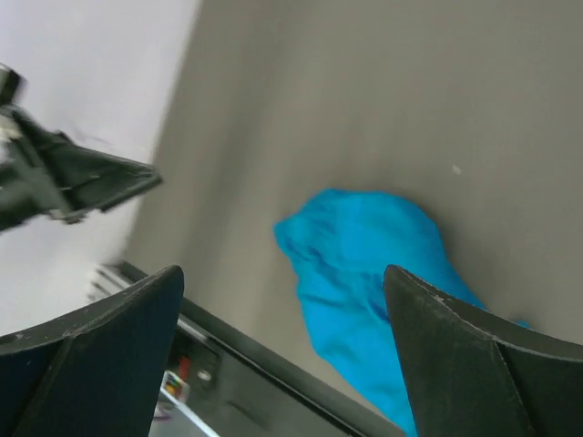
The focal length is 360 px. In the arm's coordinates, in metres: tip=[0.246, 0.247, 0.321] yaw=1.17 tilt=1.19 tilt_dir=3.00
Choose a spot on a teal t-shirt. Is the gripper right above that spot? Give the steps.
Teal t-shirt: at (373, 264)
Where the gripper would land: (436, 294)
Gap right in the image ≈ -0.054 m
Gap up in the image ≈ 0.033 m
Image right, in the arm's axes = (cos(yaw), sin(yaw)) = (cos(1.17), sin(1.17)) = (0.390, 0.921)
Image up, in the arm's axes = (-sin(yaw), cos(yaw)) = (-0.921, 0.390)
Move = gap right * image right + gap up * image up = -0.054 * (0.390, 0.921) + 0.033 * (-0.921, 0.390) = (-0.051, -0.037) m
Target = tip + move = (0.246, 0.247) + (-0.051, -0.037) = (0.195, 0.210) m
Length of the move = sqrt((-0.051)^2 + (-0.037)^2) = 0.063 m
Lined up (within 0.02 m)? 0.063 >= 0.02, so no
